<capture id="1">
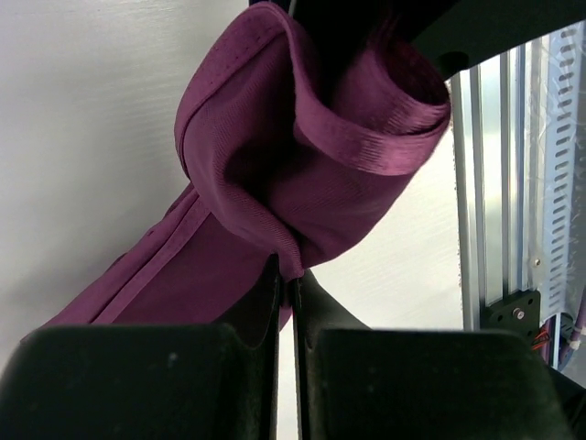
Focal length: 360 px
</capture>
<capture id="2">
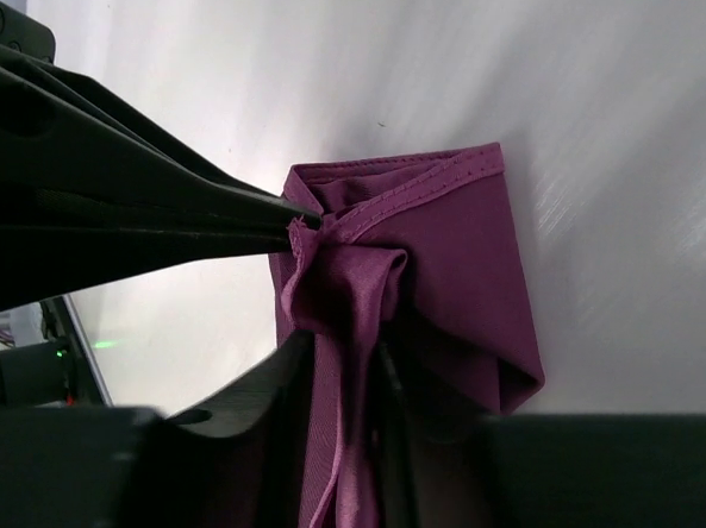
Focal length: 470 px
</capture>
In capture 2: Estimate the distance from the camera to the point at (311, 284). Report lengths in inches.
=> 5.0
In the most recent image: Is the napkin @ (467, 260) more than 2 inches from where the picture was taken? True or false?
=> True
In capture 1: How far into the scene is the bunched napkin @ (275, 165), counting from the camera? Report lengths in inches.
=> 3.8
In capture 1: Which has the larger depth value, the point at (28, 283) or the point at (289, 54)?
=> point at (28, 283)
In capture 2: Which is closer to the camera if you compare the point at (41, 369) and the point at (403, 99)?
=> point at (403, 99)
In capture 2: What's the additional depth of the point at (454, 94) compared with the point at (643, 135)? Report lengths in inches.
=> 1.3
